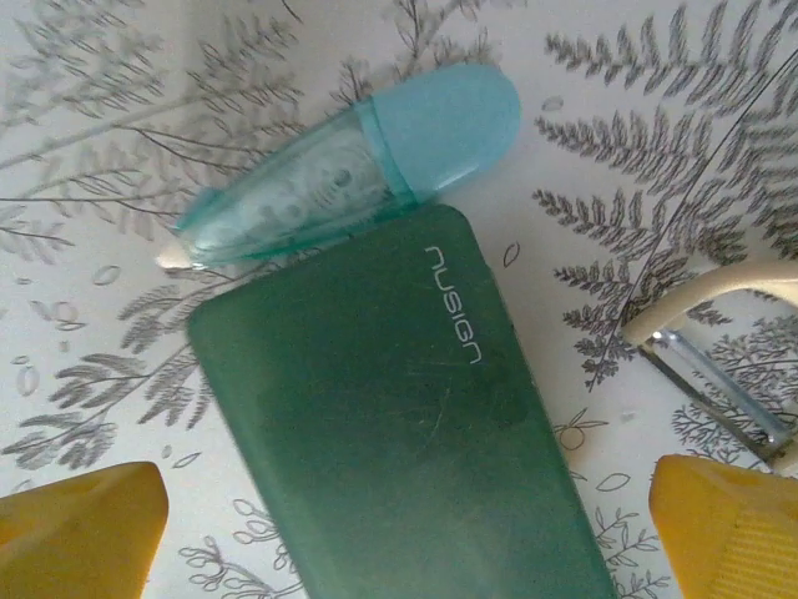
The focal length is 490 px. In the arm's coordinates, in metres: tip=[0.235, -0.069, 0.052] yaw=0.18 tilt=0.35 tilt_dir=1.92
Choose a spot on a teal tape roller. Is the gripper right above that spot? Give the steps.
Teal tape roller: at (349, 169)
Spot straight below the gripper: (411, 454)
Offset right in the image ≈ -0.014 m
Offset up in the image ≈ 0.064 m
Image right, in the arm's axes = (cos(yaw), sin(yaw)) = (cos(0.18), sin(0.18)) = (0.984, 0.179)
Image up, in the arm's axes = (-sin(yaw), cos(yaw)) = (-0.179, 0.984)
Move = offset right × image right + offset up × image up = -0.014 × (0.984, 0.179) + 0.064 × (-0.179, 0.984) = (-0.025, 0.060) m
Target = tip + move = (0.235, -0.069) + (-0.025, 0.060) = (0.210, -0.009) m
Length of the move = √((-0.025)² + 0.060²) = 0.065 m
Lined up (within 0.02 m)? 0.065 ≥ 0.02, so no
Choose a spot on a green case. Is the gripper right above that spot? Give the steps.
Green case: at (387, 412)
Spot straight below the gripper: (411, 454)
Offset right in the image ≈ -0.005 m
Offset up in the image ≈ 0.010 m
Image right, in the arm's axes = (cos(yaw), sin(yaw)) = (cos(0.18), sin(0.18)) = (0.984, 0.179)
Image up, in the arm's axes = (-sin(yaw), cos(yaw)) = (-0.179, 0.984)
Move = offset right × image right + offset up × image up = -0.005 × (0.984, 0.179) + 0.010 × (-0.179, 0.984) = (-0.007, 0.009) m
Target = tip + move = (0.235, -0.069) + (-0.007, 0.009) = (0.228, -0.060) m
Length of the move = √((-0.007)² + 0.009²) = 0.011 m
Lined up (within 0.02 m)? 0.011 < 0.02, so yes
